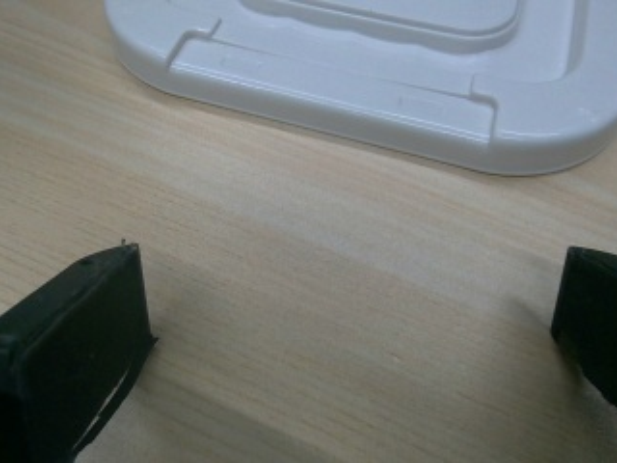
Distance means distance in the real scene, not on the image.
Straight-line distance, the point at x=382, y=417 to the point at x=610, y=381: 1.7 in.
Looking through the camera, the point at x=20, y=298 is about 4.0 in away.
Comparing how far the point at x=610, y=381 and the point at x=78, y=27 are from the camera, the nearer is the point at x=610, y=381.
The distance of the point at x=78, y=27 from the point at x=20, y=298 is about 3.9 in.
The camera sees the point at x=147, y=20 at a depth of 5.0 in.
